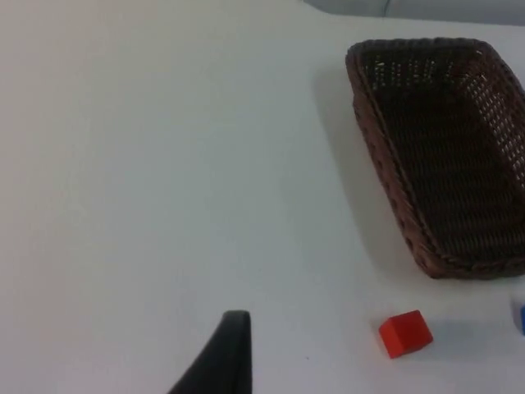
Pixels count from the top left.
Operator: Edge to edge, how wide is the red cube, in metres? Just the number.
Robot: 0.040
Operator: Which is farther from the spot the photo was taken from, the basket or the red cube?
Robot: basket
